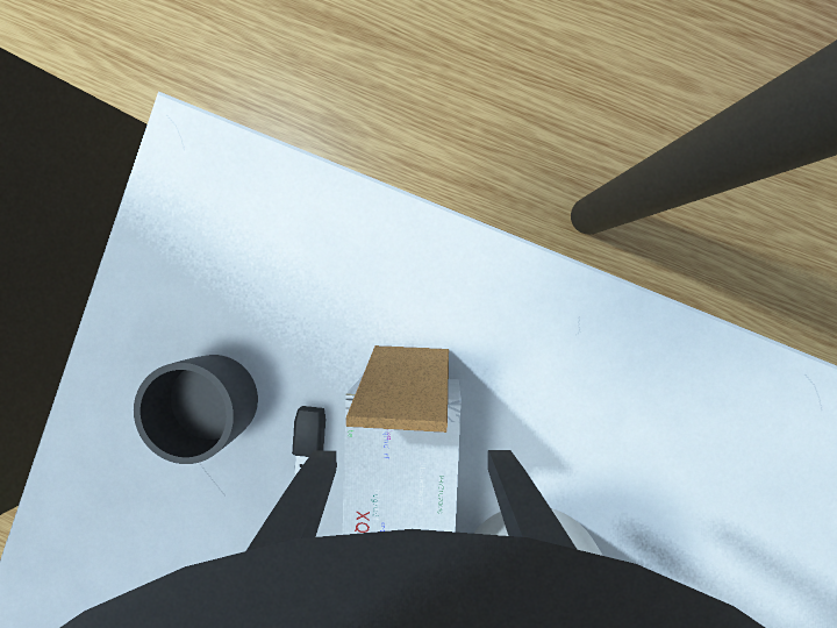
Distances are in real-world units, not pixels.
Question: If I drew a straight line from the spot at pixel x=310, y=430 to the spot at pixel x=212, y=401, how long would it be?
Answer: 0.057 m

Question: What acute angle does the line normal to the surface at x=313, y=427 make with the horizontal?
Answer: 88 degrees

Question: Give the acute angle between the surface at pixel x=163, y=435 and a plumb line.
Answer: 1 degree

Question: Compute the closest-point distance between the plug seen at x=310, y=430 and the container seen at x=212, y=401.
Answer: 0.024 m

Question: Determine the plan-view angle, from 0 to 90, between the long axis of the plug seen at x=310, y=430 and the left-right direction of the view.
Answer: 85 degrees

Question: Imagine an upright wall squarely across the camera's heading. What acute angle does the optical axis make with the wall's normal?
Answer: 84 degrees

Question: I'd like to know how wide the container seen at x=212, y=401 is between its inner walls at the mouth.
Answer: 0.044 m

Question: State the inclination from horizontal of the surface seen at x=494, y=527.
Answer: 88 degrees

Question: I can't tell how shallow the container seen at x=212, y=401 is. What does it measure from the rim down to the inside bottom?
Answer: 0.024 m

